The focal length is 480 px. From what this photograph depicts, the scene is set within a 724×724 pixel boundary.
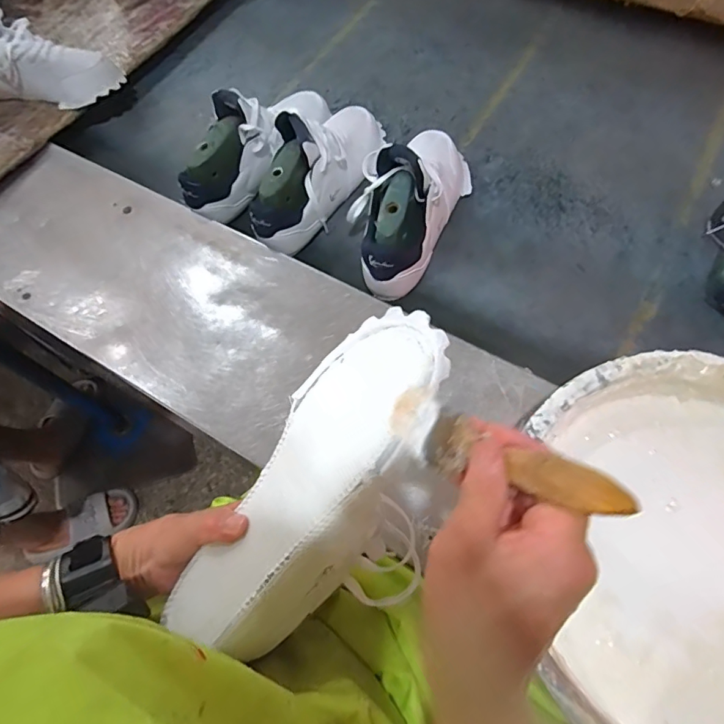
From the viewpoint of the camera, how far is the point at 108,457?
1.284 metres

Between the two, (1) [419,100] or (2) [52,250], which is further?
(1) [419,100]

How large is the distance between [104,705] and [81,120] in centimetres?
87.1

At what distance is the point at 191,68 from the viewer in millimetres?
841

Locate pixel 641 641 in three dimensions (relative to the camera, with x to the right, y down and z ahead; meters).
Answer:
(0.220, 0.220, 0.377)

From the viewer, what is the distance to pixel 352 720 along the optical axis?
1.033 feet

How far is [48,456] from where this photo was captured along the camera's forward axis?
1.217m

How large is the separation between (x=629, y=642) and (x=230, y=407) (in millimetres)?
434

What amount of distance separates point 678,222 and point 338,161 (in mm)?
469

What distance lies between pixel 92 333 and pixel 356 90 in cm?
56.8

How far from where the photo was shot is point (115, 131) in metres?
0.787

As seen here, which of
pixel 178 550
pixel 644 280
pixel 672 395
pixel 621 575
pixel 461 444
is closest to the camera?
pixel 461 444

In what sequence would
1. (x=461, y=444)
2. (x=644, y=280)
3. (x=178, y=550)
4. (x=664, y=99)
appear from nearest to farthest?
(x=461, y=444)
(x=178, y=550)
(x=644, y=280)
(x=664, y=99)

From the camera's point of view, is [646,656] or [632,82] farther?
[632,82]

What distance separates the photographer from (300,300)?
1.929ft

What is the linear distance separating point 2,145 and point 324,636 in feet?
2.686

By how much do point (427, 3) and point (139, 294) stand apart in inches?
29.50

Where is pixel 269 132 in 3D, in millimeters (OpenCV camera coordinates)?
(-124, -309, 645)

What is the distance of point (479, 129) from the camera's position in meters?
0.748

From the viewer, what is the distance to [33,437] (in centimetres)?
117.1

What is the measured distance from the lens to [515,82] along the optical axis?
78.9 centimetres

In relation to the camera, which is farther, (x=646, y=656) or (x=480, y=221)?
(x=480, y=221)

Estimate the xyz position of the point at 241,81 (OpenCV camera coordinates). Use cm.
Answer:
(-20.6, -48.0, 82.2)
